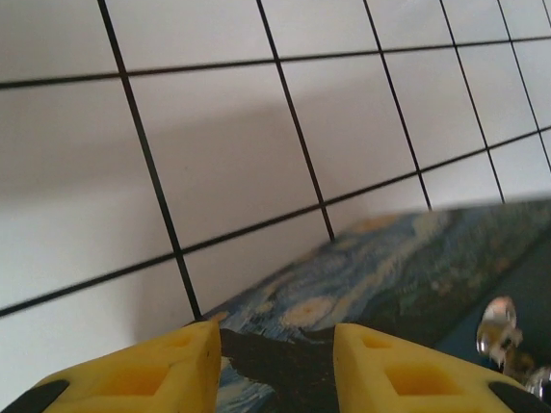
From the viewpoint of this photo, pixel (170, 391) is 0.06 m away.
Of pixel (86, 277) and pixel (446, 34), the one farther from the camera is pixel (446, 34).
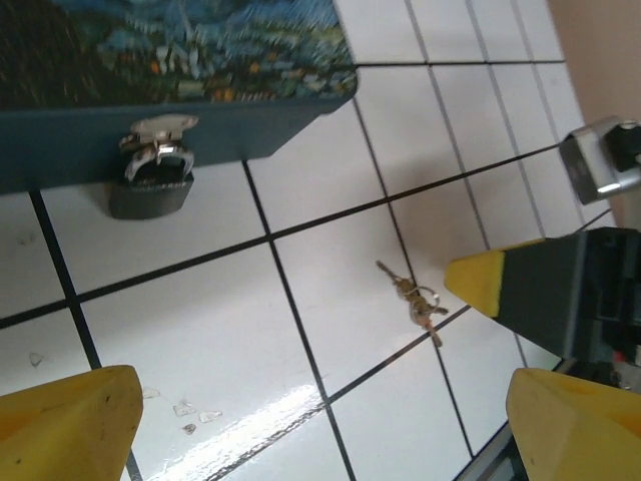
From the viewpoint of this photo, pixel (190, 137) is 0.16 m away.
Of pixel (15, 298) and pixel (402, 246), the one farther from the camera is pixel (402, 246).
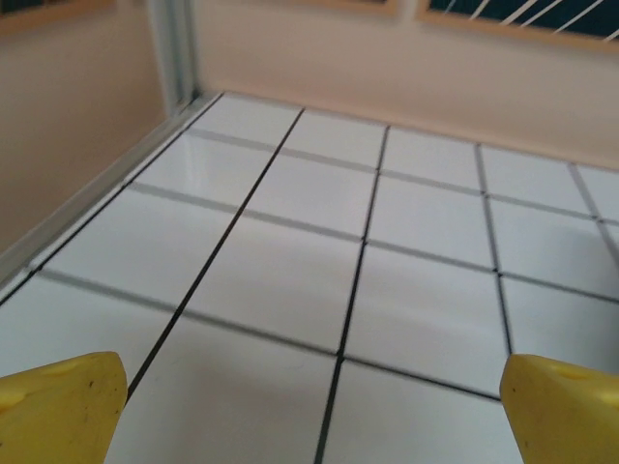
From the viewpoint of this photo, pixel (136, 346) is 0.21 m away.
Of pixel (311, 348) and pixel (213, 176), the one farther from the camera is pixel (213, 176).
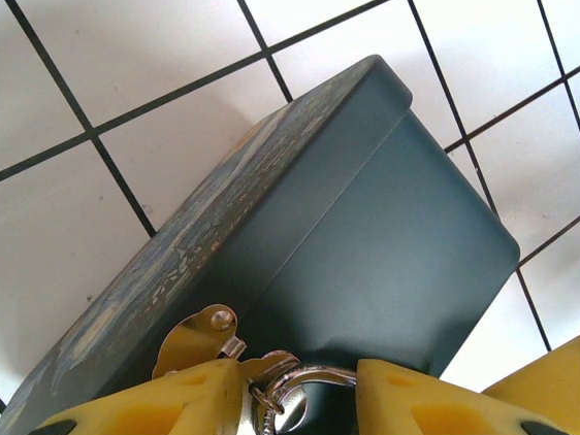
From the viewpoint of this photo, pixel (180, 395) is 0.07 m away.
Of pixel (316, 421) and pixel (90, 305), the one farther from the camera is pixel (90, 305).
